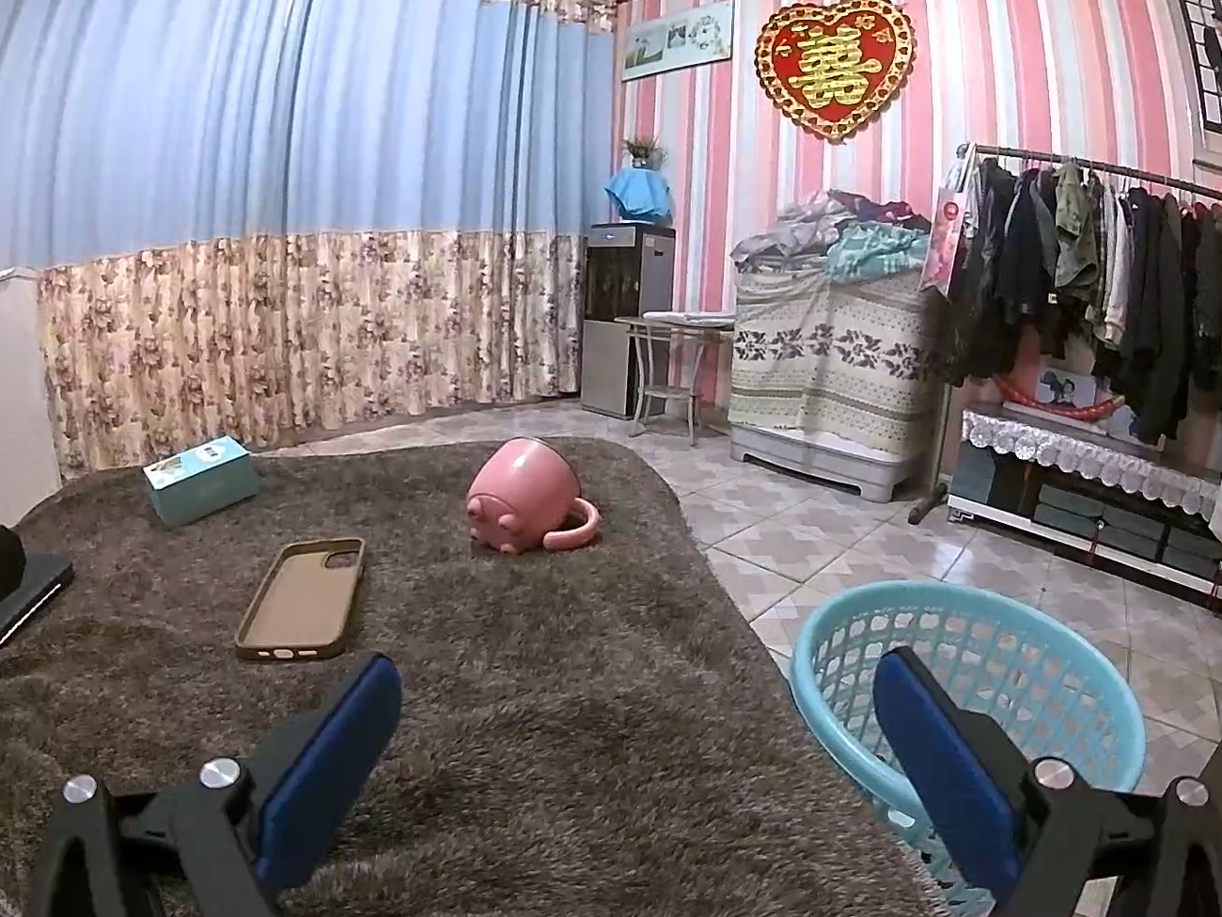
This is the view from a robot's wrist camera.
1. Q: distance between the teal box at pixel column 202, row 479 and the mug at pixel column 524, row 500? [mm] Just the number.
327
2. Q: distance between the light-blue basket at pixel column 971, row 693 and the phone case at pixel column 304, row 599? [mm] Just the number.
517
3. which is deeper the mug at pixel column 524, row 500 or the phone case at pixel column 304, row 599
mug
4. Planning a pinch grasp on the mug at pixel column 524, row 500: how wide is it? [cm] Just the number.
8.9
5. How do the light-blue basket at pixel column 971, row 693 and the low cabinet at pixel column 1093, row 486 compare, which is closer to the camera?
light-blue basket
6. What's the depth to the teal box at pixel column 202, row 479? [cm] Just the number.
43.6
